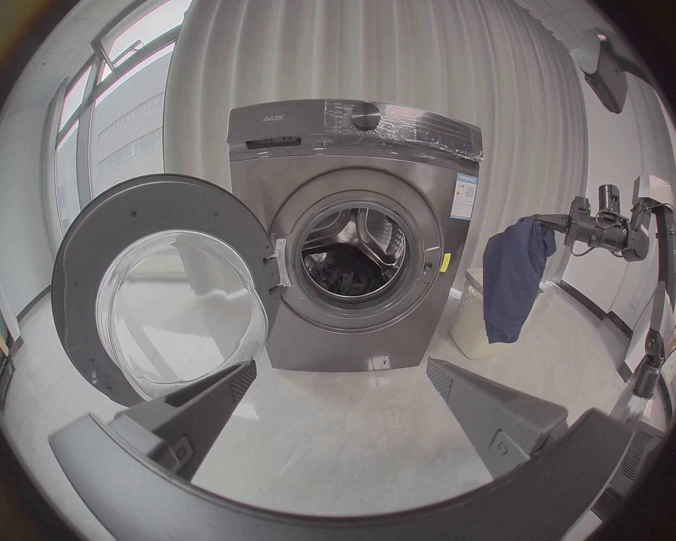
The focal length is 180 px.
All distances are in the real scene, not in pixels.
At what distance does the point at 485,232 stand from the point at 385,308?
1002mm

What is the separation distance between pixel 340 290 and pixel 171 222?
50.8 cm

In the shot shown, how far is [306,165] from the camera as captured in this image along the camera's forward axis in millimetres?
348

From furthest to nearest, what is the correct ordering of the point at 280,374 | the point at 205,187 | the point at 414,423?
the point at 280,374 > the point at 414,423 > the point at 205,187

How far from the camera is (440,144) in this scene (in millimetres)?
317

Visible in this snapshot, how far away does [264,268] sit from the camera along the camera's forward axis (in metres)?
0.384

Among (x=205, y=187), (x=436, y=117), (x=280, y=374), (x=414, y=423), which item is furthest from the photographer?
(x=280, y=374)

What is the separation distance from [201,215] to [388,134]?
38.1 centimetres

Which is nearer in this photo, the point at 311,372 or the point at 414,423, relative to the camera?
the point at 414,423

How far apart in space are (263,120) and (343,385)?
32.75 inches

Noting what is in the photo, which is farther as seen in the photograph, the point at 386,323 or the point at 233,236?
the point at 386,323

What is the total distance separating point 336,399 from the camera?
1.877 feet

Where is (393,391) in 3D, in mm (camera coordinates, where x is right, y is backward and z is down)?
(208, -593, 454)

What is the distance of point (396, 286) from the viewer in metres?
0.520

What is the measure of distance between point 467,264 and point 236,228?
132.1 centimetres

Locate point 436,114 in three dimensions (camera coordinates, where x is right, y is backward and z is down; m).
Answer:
(0.219, -0.297, -0.347)

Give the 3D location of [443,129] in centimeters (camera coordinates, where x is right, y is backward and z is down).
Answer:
(23.5, -30.7, -31.4)

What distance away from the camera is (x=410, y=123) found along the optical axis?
0.306 metres

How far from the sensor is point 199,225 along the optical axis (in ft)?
0.812

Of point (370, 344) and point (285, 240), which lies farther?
point (370, 344)

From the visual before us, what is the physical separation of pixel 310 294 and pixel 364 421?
46.6 cm

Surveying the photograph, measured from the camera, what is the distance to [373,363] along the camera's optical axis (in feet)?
2.100

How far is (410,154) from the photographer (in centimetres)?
33.6
